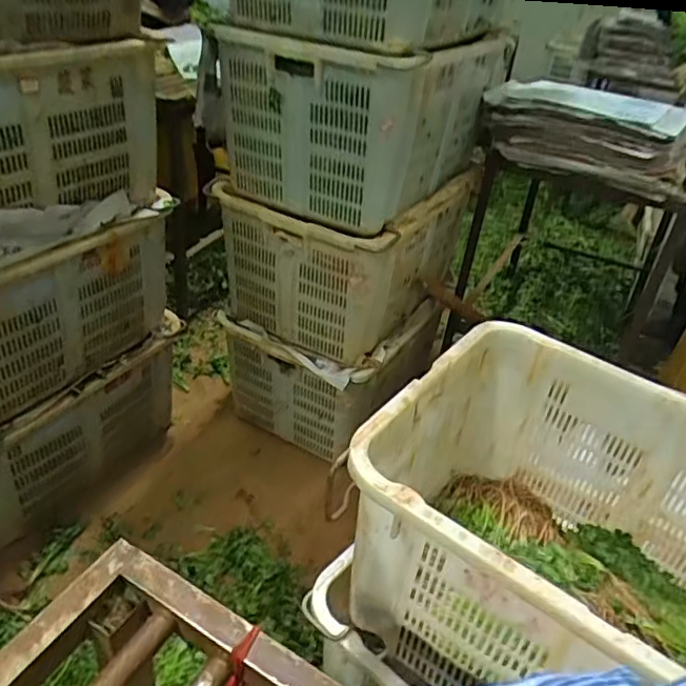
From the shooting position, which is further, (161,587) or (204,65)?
(204,65)

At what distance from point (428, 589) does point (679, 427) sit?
1.583ft

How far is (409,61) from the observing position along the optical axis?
1.050 m

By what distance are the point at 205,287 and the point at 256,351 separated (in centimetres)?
80.4

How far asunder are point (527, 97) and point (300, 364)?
0.861 m

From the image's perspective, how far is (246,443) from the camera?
1.778 meters

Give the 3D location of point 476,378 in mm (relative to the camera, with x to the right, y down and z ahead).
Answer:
(229, 61, 1040)

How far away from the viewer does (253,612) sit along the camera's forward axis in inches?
49.60

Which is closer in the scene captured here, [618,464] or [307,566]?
[618,464]

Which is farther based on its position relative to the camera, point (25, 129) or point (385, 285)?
point (385, 285)

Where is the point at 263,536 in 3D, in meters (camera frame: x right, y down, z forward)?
(-0.196, 0.477, 1.494)

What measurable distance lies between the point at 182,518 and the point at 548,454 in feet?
3.012

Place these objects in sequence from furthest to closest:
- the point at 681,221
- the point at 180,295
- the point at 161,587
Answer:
the point at 180,295 > the point at 681,221 > the point at 161,587

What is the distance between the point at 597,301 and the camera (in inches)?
98.71

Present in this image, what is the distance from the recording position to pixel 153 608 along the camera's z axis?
489mm

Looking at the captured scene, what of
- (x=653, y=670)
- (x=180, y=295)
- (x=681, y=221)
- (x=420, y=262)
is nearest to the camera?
(x=653, y=670)

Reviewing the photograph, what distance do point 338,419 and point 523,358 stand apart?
0.680 m

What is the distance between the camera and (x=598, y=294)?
8.313 feet

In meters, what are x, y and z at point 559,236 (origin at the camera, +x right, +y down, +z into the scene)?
(0.956, -0.472, 2.676)

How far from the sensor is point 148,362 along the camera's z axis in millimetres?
1530

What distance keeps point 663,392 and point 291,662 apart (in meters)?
0.723

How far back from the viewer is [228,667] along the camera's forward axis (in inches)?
17.74

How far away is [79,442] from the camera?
4.722ft
